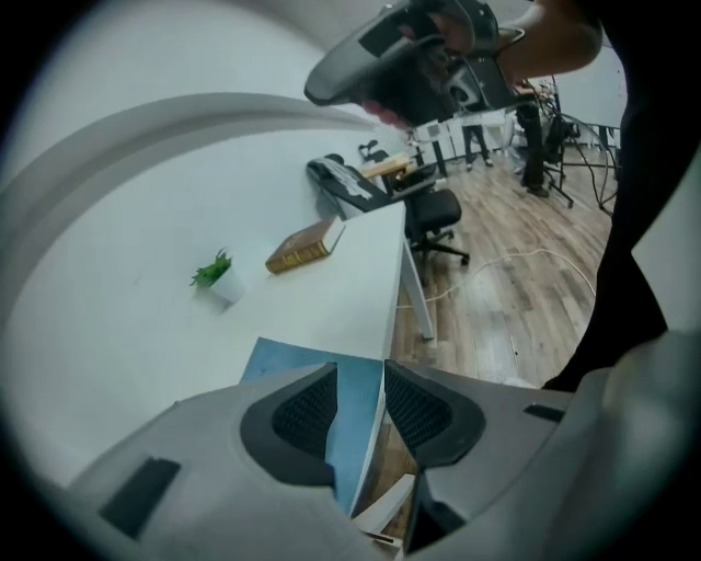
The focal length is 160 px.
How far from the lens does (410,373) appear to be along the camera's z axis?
0.283 ft

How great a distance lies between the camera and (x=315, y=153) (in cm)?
111.4

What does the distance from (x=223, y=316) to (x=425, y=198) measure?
1323mm

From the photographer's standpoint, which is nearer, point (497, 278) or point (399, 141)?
point (497, 278)

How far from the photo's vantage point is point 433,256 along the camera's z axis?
4.305 feet

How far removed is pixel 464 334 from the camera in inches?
30.85

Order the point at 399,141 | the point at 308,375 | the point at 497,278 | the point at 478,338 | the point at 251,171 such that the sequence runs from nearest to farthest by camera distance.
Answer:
the point at 308,375 → the point at 251,171 → the point at 478,338 → the point at 497,278 → the point at 399,141

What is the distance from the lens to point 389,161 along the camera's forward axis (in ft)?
4.330

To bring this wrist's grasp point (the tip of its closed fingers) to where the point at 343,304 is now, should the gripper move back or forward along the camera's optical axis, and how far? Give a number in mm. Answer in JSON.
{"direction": "forward", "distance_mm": 159}

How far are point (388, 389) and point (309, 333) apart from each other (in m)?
0.183

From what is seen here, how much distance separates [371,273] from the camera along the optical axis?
0.292 meters

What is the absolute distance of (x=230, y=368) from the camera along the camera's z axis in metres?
0.274

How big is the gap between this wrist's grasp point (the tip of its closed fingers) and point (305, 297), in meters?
0.248

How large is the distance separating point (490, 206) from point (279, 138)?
203.6 cm

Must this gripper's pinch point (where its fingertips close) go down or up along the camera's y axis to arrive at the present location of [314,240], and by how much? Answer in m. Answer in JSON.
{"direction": "up", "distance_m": 0.154}

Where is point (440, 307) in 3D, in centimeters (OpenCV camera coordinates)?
(54.5, 17.1, 97.2)

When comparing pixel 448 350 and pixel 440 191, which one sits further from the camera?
pixel 440 191

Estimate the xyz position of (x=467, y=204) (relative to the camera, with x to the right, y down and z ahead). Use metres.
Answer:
(1.329, -0.900, 1.639)

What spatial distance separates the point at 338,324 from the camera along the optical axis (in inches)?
9.53

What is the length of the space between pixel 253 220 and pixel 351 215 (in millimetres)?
888

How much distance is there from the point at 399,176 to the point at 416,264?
4.487ft

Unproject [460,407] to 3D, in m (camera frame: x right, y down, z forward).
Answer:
(0.041, 0.050, 0.049)

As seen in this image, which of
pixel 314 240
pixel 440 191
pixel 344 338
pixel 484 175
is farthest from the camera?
pixel 484 175

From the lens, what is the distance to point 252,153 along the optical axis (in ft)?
2.106

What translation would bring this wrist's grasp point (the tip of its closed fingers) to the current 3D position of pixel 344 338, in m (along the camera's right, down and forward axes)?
(-0.022, 0.026, 0.111)

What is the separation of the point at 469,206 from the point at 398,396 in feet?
7.140

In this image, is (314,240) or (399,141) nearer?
(314,240)
